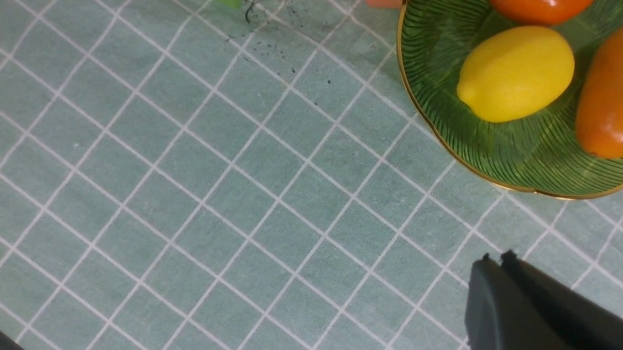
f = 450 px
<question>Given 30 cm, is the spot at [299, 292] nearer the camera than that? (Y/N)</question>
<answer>N</answer>
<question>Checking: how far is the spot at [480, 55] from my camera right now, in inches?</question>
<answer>13.2 in</answer>
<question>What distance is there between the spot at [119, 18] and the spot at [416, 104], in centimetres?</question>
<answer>24.9 cm</answer>
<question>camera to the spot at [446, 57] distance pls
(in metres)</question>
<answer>0.382 m</answer>
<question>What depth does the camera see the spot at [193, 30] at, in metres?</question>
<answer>0.376 m</answer>
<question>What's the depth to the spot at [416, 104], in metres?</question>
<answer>0.347 m</answer>
